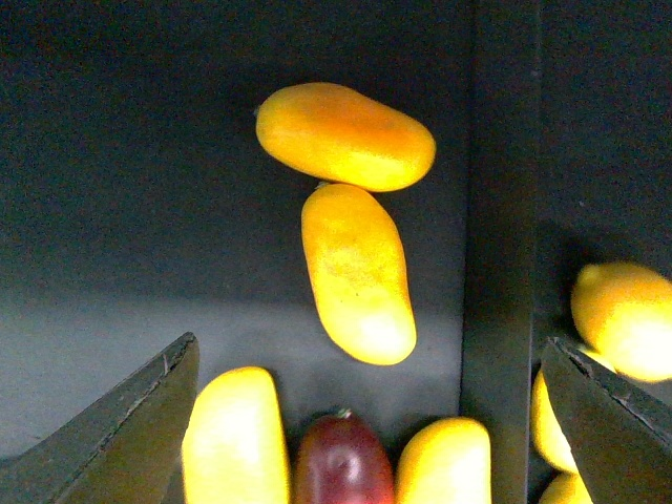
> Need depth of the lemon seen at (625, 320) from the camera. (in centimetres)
The lemon seen at (625, 320) sits about 25.7 centimetres away.
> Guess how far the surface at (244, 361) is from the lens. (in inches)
Maybe 11.2 inches.
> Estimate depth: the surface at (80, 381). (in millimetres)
It's about 274 millimetres away.
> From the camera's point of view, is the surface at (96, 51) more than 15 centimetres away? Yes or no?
yes
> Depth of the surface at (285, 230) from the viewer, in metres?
Approximately 0.296 metres.
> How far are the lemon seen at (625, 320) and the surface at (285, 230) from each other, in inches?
The distance is about 8.9 inches.
